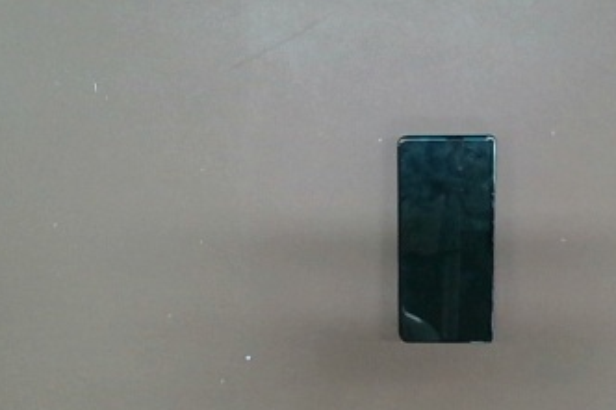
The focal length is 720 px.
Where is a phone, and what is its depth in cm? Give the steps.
Pixel: (444, 169)
Edge pixels: (446, 136), (446, 342)
Size in the image = 342 - 136 = 206 px
Actual size ≈ 15.5 cm
Distance from the camera = focal length · actual size / size in the image = 720 · 15.5 / 206 = 54.2 cm
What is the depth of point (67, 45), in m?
0.526
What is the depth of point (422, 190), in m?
0.530
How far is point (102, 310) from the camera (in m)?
0.555
